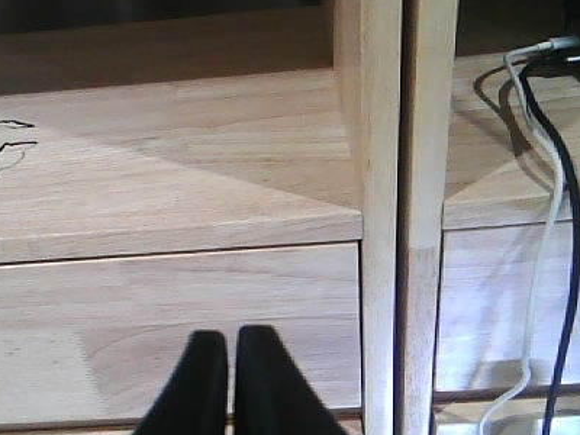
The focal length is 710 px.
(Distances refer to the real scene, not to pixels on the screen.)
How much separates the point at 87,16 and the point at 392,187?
0.452 metres

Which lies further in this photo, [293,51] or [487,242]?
[293,51]

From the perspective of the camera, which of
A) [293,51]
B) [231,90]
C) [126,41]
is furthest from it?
[126,41]

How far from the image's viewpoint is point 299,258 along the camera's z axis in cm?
39.0

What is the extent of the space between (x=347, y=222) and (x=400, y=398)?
0.508ft

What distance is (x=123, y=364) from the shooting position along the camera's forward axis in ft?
1.424

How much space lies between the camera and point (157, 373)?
44.0cm

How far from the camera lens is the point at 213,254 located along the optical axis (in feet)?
1.263

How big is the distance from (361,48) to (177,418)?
0.260 metres

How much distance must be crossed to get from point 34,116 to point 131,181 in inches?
4.97

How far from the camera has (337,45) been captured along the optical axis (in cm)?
46.7

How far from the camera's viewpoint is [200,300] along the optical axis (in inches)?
15.96

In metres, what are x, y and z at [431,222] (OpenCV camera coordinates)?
(0.074, 0.003, 0.387)

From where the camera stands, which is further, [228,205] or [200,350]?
[228,205]

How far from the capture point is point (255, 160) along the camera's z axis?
422 millimetres

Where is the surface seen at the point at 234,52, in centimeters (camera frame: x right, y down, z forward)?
(-4.3, -12.8, 55.4)

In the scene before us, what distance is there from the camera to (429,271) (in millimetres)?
407

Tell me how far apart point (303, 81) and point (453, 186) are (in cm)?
15.5

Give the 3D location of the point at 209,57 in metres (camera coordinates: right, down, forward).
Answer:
(-0.063, -0.125, 0.552)

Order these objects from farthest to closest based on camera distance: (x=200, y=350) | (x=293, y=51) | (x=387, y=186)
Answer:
(x=293, y=51)
(x=387, y=186)
(x=200, y=350)

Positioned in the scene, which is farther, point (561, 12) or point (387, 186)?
point (561, 12)

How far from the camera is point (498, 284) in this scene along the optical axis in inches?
16.40

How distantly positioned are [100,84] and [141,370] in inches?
8.51
